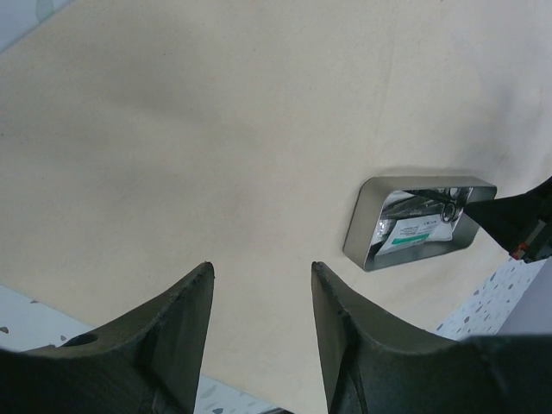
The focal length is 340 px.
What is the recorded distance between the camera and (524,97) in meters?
0.379

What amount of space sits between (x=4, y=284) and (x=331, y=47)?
253 mm

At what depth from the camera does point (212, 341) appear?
1.006ft

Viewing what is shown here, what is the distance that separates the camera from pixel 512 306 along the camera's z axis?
30.12 inches

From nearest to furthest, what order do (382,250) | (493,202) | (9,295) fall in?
(9,295)
(382,250)
(493,202)

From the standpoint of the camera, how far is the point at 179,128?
0.669ft

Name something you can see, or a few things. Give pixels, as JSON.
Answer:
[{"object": "green band", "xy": [419, 236]}]

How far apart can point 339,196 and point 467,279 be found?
0.372 meters

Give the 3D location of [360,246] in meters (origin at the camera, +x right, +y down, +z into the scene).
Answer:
(0.075, 0.035, 0.322)

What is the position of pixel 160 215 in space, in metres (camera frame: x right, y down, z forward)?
(-0.081, 0.004, 0.224)

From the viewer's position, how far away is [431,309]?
52.7cm

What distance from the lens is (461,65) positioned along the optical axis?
0.302 meters

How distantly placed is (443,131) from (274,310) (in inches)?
9.60

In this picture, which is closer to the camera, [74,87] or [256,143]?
[74,87]

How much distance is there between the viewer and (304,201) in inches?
11.15

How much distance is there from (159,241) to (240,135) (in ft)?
0.301

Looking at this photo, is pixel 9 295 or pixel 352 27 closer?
pixel 9 295

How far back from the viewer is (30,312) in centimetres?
21.0
